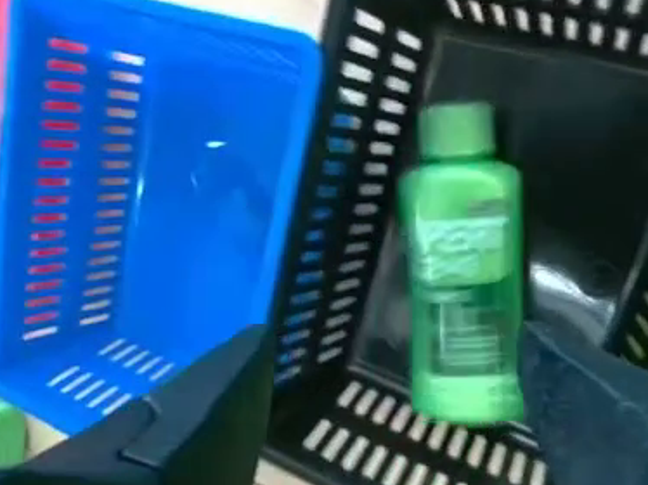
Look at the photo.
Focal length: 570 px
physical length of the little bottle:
9.8 cm.
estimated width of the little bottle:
3.4 cm.
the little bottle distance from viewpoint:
17.0 cm.
